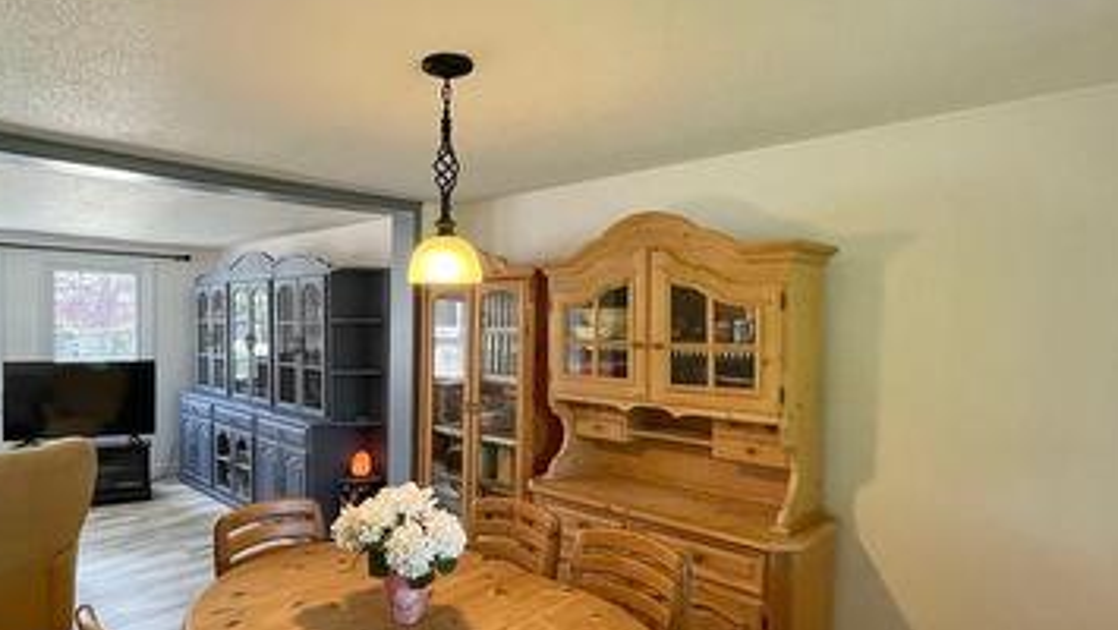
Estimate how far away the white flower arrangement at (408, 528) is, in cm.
177.5
